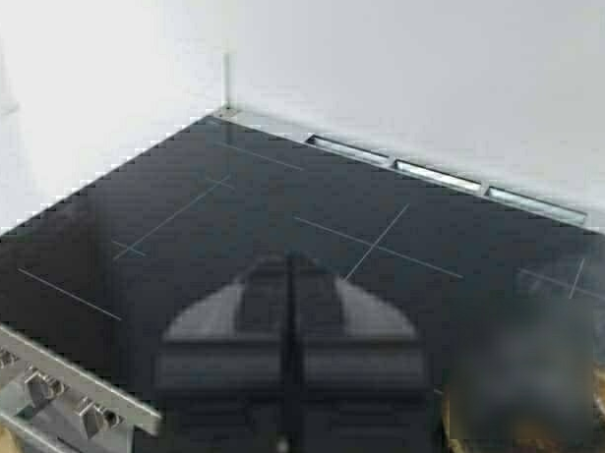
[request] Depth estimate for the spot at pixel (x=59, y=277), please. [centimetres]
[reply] It's 71.5 cm away.
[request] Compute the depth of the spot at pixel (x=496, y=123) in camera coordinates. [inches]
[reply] The spot at pixel (x=496, y=123) sits about 33.8 in away.
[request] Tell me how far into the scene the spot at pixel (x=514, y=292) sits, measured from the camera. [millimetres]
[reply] Its depth is about 723 mm.
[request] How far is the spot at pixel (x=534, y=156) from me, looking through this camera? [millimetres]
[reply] About 858 mm.
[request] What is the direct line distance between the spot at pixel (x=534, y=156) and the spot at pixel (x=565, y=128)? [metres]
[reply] It comes to 0.055 m.
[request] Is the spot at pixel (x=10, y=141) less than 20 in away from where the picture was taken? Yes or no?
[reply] no
